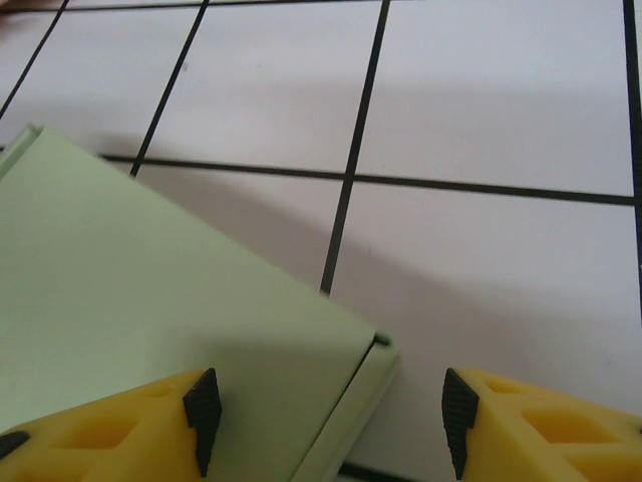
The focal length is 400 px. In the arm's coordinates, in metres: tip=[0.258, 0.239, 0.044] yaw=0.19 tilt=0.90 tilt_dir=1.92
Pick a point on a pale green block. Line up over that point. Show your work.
Pale green block: pixel (123, 293)
Where the gripper would land: (330, 391)
Gap right in the image ≈ -0.059 m
Gap up in the image ≈ 0.028 m
Image right, in the arm's axes = (cos(yaw), sin(yaw)) = (cos(0.19), sin(0.19)) = (0.982, 0.189)
Image up, in the arm's axes = (-sin(yaw), cos(yaw)) = (-0.189, 0.982)
Move = gap right × image right + gap up × image up = -0.059 × (0.982, 0.189) + 0.028 × (-0.189, 0.982) = (-0.063, 0.016) m
Target = tip + move = (0.258, 0.239) + (-0.063, 0.016) = (0.195, 0.255) m
Distance to move = √((-0.063)² + 0.016²) = 0.065 m
Already lined up (within 0.02 m)? 0.065 ≥ 0.02, so no
